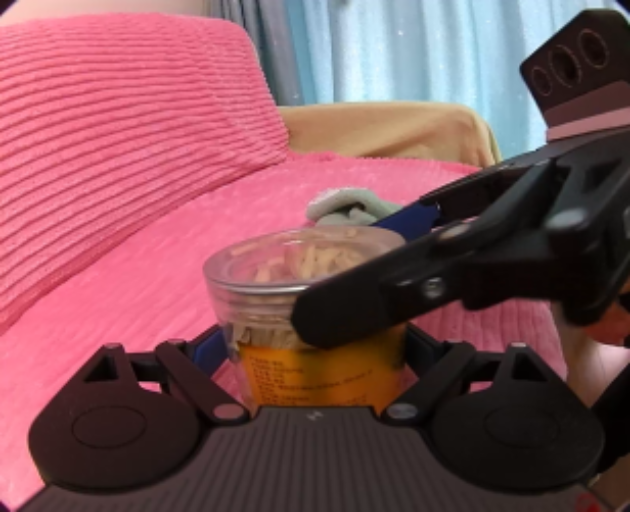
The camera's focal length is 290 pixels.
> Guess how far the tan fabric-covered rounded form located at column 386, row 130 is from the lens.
The tan fabric-covered rounded form located at column 386, row 130 lies at roughly 624mm from the camera.
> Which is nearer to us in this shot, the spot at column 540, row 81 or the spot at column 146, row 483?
Looking at the spot at column 540, row 81 and the spot at column 146, row 483, what sits nearer the lens is the spot at column 146, row 483.
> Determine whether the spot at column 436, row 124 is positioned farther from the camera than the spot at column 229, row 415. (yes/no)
yes
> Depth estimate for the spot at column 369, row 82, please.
The z-distance from the camera to the spot at column 369, row 82 is 657mm.
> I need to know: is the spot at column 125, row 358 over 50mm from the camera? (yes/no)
yes
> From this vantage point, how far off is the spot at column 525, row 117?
The depth of the spot at column 525, row 117 is 561mm.
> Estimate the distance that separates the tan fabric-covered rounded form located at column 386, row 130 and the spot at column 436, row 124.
The direct distance between the tan fabric-covered rounded form located at column 386, row 130 and the spot at column 436, row 124 works out to 118mm.
